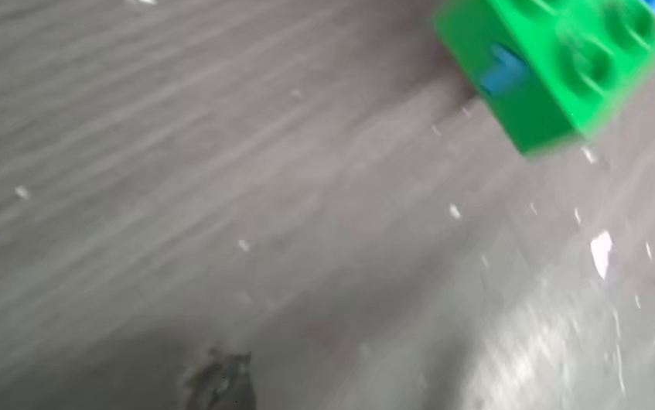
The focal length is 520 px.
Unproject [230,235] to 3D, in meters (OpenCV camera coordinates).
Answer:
(-0.018, 0.005, 0.119)

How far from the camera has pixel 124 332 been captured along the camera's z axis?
114 millimetres

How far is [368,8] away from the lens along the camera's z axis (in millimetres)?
132

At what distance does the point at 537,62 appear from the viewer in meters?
0.076

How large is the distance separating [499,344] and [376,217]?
0.043 metres

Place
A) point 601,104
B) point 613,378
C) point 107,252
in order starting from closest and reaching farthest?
point 601,104, point 107,252, point 613,378

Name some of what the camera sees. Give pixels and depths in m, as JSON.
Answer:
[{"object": "green brick", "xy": [552, 32], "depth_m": 0.077}]

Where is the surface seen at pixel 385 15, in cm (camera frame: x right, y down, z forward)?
(1.4, -4.6, 13.2)

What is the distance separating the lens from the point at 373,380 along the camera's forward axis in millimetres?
122

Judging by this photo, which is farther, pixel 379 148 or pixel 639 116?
pixel 639 116

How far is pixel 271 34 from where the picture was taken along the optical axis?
0.411 ft

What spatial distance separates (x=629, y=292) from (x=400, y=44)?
9.5cm

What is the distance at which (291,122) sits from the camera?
0.124 metres

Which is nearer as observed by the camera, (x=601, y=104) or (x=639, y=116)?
(x=601, y=104)

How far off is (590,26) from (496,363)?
81 mm

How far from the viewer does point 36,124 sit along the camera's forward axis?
0.114 m

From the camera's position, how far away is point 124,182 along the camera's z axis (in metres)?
0.116

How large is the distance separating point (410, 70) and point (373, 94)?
0.012 m
